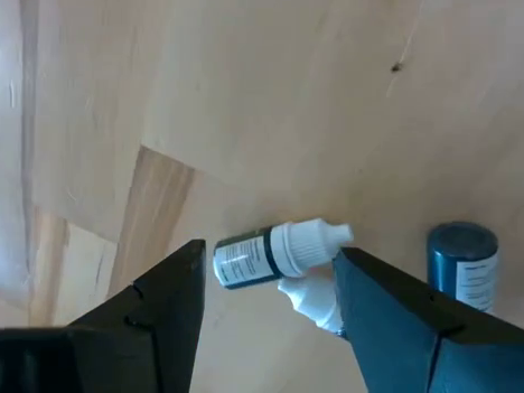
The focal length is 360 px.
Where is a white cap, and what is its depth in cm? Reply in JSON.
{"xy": [306, 242], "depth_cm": 11.9}
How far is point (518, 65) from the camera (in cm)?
9.4
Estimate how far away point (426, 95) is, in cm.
10.3
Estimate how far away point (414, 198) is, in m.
0.116
